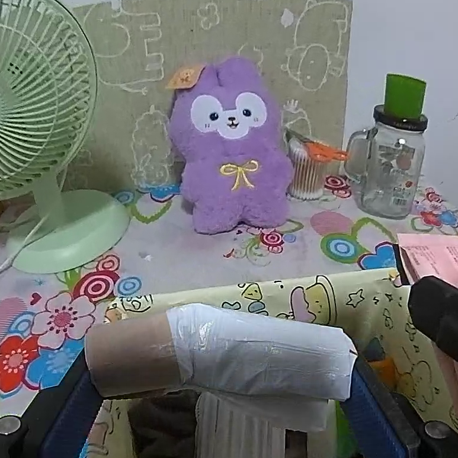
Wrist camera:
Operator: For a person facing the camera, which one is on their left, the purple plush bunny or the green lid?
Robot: the green lid
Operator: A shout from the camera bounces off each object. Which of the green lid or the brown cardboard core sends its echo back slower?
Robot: the green lid
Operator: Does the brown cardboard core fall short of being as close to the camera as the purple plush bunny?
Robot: no
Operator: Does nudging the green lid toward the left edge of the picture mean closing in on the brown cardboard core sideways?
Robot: yes
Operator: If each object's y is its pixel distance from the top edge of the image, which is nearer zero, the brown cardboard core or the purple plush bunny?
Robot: the purple plush bunny
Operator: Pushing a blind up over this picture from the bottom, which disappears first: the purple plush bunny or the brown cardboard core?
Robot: the brown cardboard core
